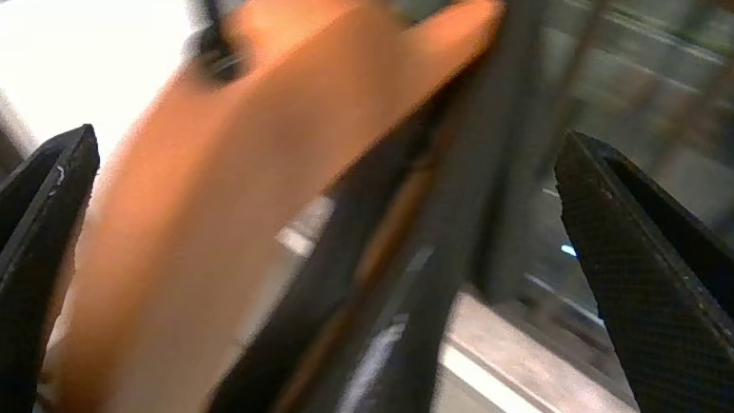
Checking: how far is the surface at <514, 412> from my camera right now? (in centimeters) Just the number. 133.8
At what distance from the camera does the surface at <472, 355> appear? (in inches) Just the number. 47.9
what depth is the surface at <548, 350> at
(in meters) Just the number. 1.204
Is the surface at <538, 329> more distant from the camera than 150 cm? no
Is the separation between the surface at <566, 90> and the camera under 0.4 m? no
